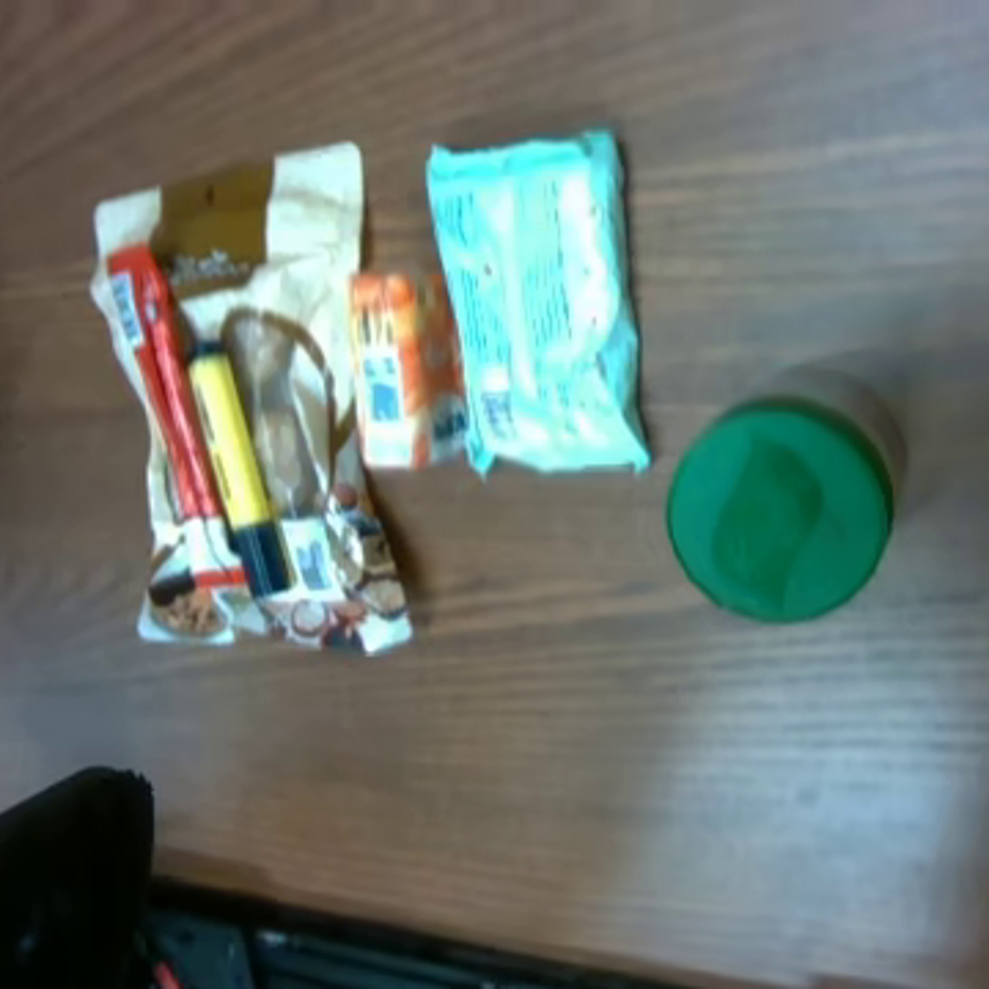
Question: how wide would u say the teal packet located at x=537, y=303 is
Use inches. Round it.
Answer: 3 in

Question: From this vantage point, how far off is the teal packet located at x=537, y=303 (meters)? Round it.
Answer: 0.33 m

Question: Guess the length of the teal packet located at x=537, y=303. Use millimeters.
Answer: 125 mm

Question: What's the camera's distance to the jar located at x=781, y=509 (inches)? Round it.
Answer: 10 in

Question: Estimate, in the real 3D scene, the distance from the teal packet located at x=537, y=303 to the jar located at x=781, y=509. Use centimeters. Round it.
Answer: 13 cm

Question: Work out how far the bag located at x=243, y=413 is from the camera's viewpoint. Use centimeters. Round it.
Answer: 39 cm

